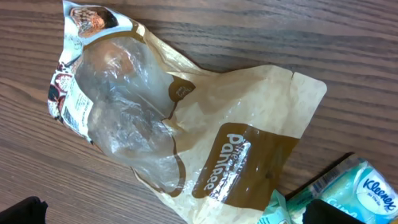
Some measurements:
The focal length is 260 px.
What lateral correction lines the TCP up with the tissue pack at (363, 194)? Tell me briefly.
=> 13.9 centimetres to the right, approximately.
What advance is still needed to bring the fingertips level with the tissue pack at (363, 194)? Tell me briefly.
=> 8.4 centimetres in the pointing direction.
